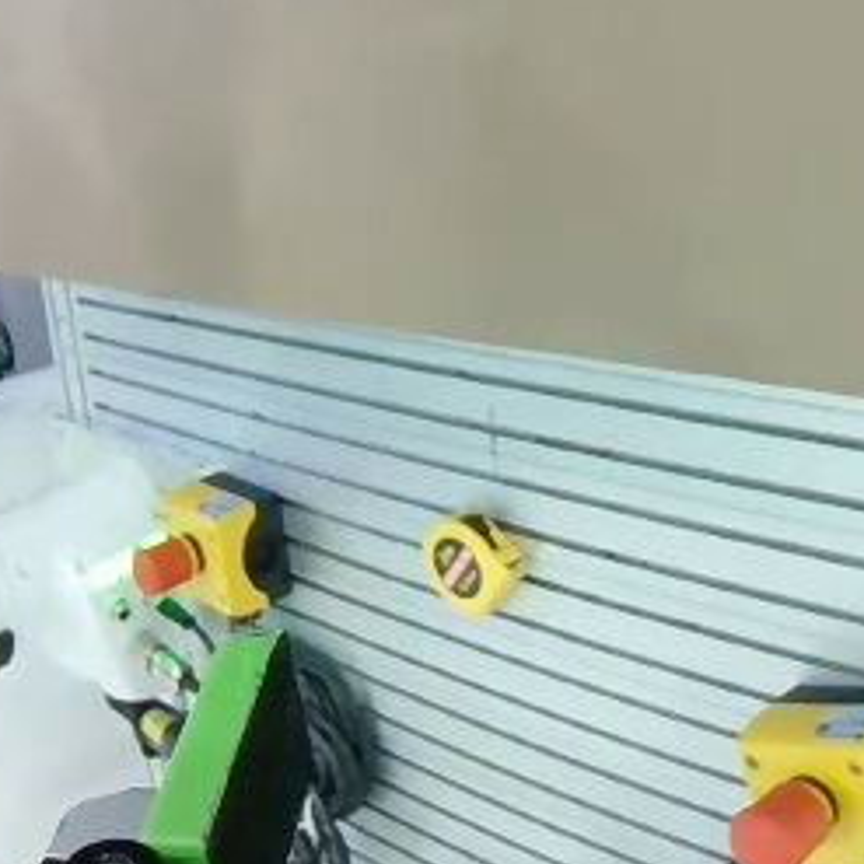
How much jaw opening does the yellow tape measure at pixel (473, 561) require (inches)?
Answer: 2.3 in
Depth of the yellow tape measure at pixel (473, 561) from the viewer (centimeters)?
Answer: 72.6 cm
